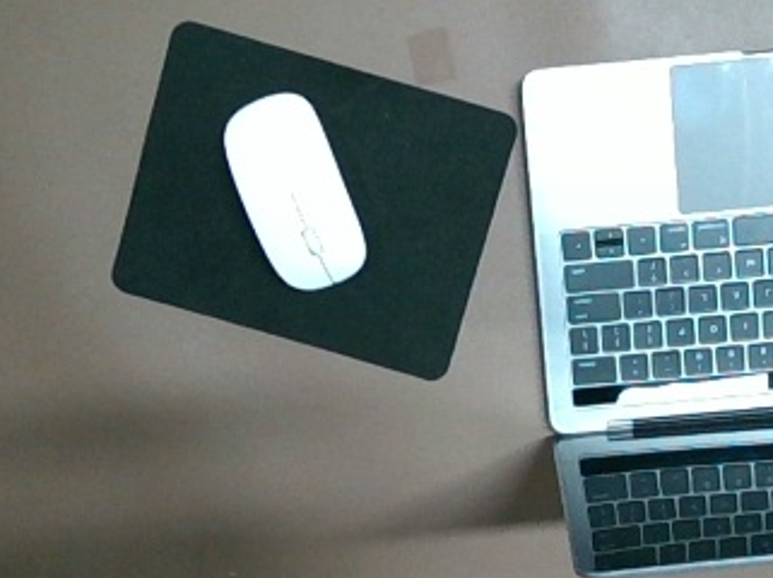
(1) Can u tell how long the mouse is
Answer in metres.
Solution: Approximately 0.112 metres.
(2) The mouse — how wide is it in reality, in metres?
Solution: Approximately 0.057 metres.
